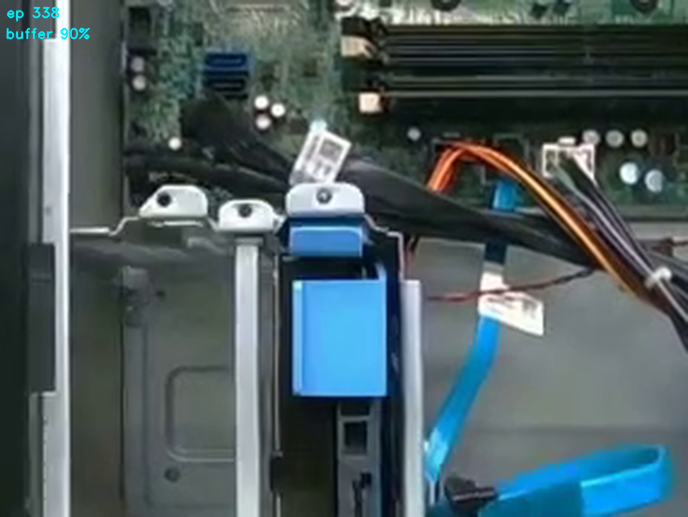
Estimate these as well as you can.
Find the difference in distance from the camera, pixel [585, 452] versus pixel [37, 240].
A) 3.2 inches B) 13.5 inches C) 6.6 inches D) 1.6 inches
C
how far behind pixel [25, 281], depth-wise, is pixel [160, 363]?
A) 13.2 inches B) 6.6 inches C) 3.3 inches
B
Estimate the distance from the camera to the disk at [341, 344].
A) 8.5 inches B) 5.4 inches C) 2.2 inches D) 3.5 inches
A
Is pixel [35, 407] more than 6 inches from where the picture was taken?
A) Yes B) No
A
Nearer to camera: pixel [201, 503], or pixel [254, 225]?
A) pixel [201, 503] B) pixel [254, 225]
B
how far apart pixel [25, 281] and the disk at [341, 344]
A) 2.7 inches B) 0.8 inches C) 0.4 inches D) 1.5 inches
A
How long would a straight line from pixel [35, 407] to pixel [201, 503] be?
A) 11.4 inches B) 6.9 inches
B
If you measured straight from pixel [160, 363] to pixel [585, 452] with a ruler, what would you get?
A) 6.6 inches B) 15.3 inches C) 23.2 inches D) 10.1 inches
A
